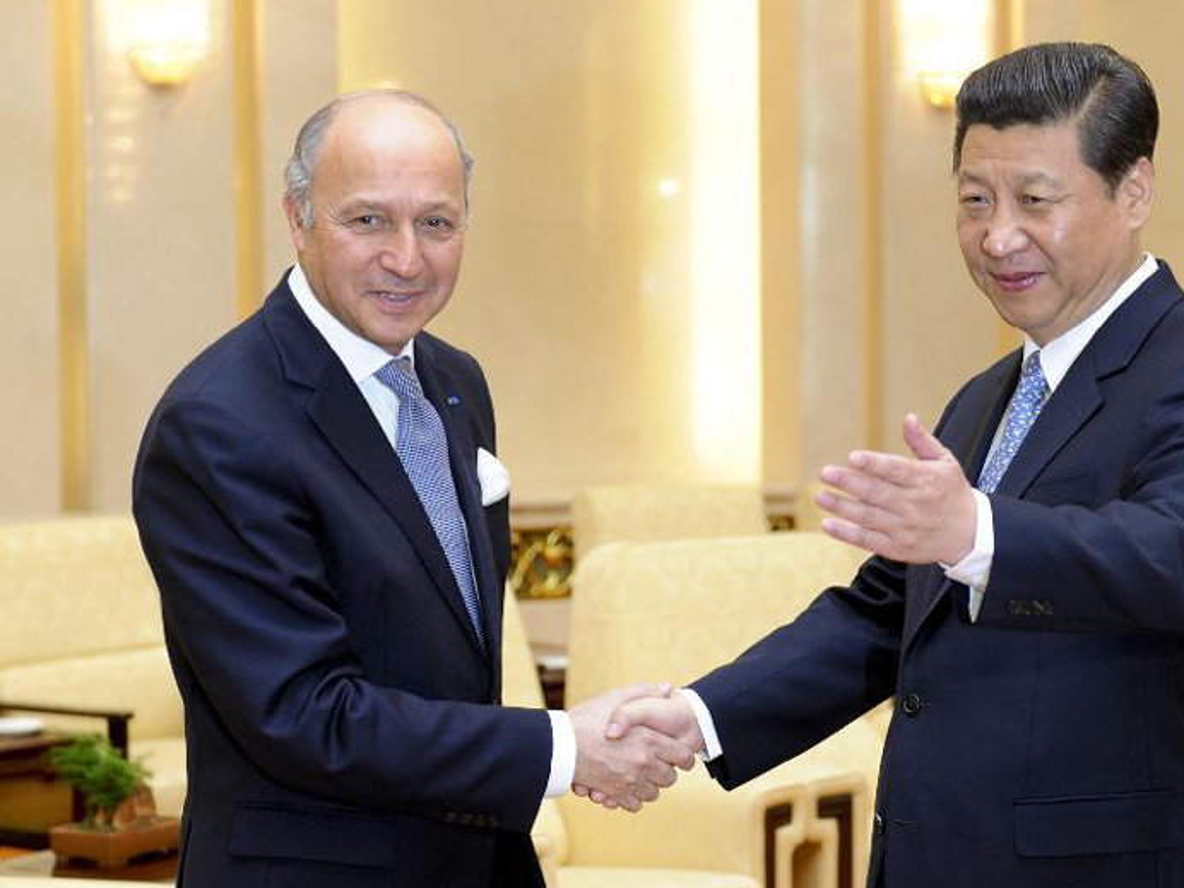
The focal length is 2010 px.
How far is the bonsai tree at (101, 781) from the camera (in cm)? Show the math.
Endpoints: (72, 740), (113, 824)
Physical size ≈ 18.7 cm
Size in pixels = √((113 - 72)² + (824 - 740)²) = 93 px
Distance = focal length · physical size / size in pixels = 2010 · 18.7 / 93 = 404.2 cm
